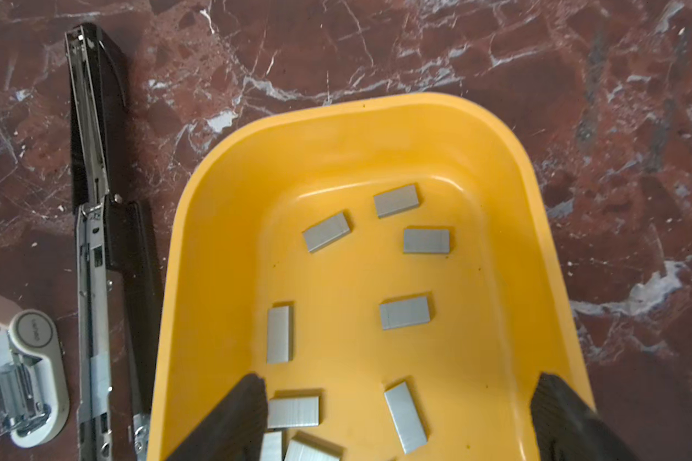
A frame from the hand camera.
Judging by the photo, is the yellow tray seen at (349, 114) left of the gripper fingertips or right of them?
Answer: left
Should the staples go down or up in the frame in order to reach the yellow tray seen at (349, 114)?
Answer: up
